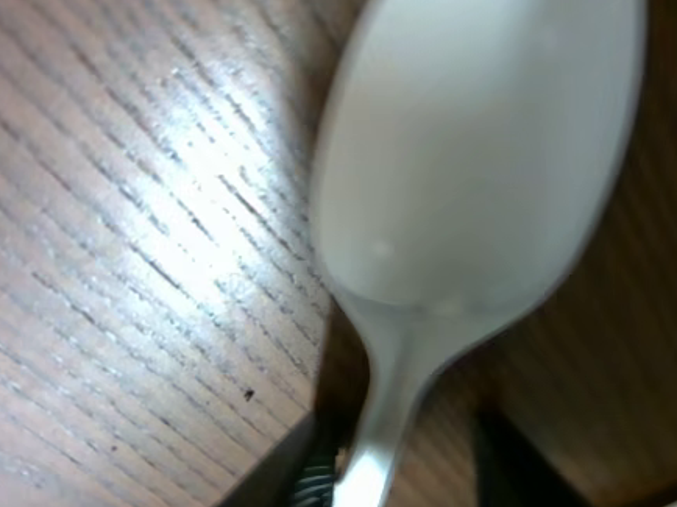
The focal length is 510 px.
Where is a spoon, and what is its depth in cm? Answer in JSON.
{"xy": [476, 124], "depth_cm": 6.0}
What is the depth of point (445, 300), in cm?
7.4
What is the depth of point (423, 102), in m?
0.06
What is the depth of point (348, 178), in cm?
6.4
